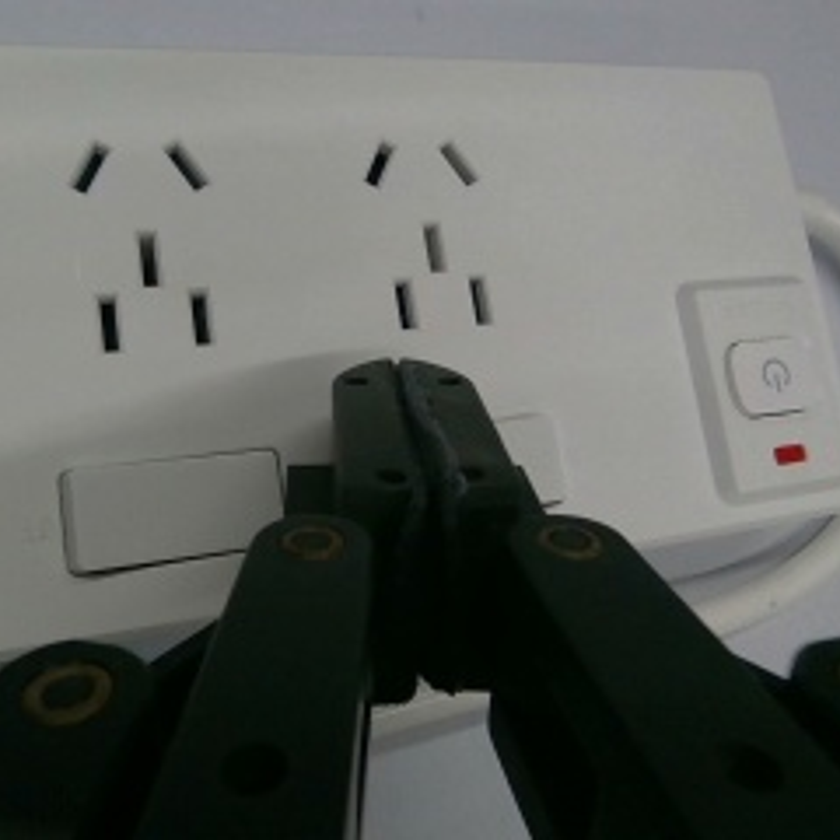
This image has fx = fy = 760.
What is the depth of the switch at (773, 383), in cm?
13.0
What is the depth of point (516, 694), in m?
0.074
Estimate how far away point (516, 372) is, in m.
0.121
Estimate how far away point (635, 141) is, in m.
0.135
